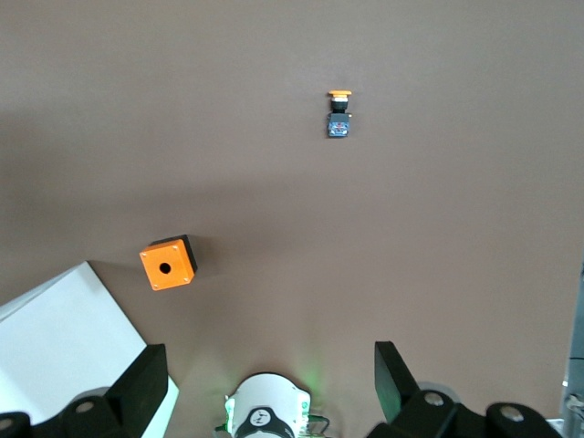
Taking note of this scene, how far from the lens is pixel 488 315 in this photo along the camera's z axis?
0.749 metres

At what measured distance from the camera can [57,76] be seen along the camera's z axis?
1.984 feet

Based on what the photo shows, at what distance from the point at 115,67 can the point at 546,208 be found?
838mm

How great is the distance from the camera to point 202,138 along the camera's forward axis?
2.093 ft

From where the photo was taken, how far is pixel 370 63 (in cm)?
60.6

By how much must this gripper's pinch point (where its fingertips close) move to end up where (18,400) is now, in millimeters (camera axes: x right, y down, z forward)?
(-342, 170, 285)

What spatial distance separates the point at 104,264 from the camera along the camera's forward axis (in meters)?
0.703

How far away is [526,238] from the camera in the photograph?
700 mm

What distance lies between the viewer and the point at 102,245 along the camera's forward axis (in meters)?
0.692

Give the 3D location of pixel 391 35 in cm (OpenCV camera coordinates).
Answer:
(16.5, -31.3, 59.3)

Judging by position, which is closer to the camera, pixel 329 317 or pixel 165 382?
pixel 165 382

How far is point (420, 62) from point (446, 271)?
1.328 feet

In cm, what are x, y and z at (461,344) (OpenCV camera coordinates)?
(36.6, 27.2, 76.8)

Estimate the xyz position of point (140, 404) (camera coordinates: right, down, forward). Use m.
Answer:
(-0.055, 0.066, 0.125)

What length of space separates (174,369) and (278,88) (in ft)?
2.061

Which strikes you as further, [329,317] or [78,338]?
[329,317]

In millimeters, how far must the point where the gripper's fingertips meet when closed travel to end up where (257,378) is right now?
674

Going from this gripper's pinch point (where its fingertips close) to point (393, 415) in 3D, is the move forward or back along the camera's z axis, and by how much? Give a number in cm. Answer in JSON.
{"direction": "back", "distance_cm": 4.0}

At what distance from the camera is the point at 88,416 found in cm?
9.9

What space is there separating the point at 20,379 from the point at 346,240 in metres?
0.546

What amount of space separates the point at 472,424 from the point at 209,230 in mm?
626

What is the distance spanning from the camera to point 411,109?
24.74 inches

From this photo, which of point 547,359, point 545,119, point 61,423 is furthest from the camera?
point 547,359

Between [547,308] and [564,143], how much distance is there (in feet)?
1.141

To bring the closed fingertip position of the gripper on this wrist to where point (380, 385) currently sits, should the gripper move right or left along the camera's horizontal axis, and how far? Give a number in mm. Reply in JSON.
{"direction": "right", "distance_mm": 45}

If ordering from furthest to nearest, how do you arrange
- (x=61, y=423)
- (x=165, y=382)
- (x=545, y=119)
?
(x=545, y=119) → (x=165, y=382) → (x=61, y=423)

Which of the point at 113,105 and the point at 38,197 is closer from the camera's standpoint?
the point at 113,105
